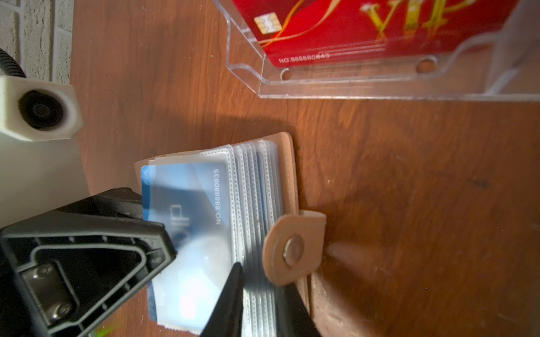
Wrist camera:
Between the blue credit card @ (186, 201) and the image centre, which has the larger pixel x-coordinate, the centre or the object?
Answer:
the centre
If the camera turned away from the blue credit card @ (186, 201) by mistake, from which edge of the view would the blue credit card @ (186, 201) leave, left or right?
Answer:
left
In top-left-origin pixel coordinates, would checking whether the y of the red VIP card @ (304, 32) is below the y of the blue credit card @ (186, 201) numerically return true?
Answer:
yes
